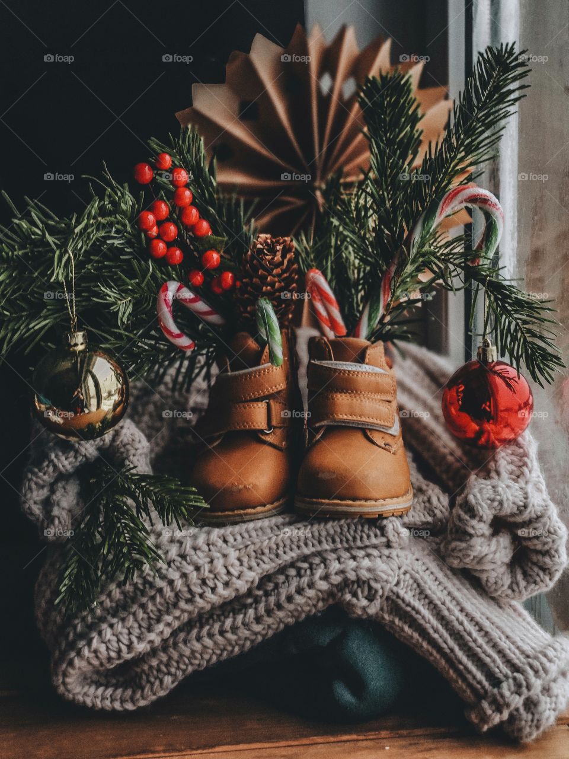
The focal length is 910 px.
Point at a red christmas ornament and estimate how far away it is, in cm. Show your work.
Pixel: (487, 401)
Opposite edges: (485, 341), (488, 447)
Size in pixels = √((488 - 485)² + (447 - 341)²) = 106 px
Actual size ≈ 6.5 cm
Distance from the camera = focal length · actual size / size in pixels = 910 · 6.5 / 106 = 55.8 cm
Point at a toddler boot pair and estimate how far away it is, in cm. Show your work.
Pixel: (275, 430)
Opposite edges: (199, 447), (399, 426)
Size in pixels = √((399 - 199)² + (447 - 426)²) = 201 px
Actual size ≈ 12.6 cm
Distance from the camera = focal length · actual size / size in pixels = 910 · 12.6 / 201 = 57.0 cm
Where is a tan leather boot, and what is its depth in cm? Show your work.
Pixel: (247, 435)
Opposite edges: (235, 522), (284, 330)
Size in pixels = √((284 - 235)² + (522 - 330)²) = 198 px
Actual size ≈ 12.4 cm
Distance from the camera = focal length · actual size / size in pixels = 910 · 12.4 / 198 = 57.0 cm
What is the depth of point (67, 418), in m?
0.52
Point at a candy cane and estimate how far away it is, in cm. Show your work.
Pixel: (423, 233)
Opposite edges: (354, 331), (490, 193)
Size in pixels = √((490 - 354)² + (331 - 193)²) = 194 px
Actual size ≈ 11.9 cm
Distance from the camera = focal length · actual size / size in pixels = 910 · 11.9 / 194 = 55.8 cm
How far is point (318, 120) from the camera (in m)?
0.67
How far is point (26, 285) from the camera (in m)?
0.56
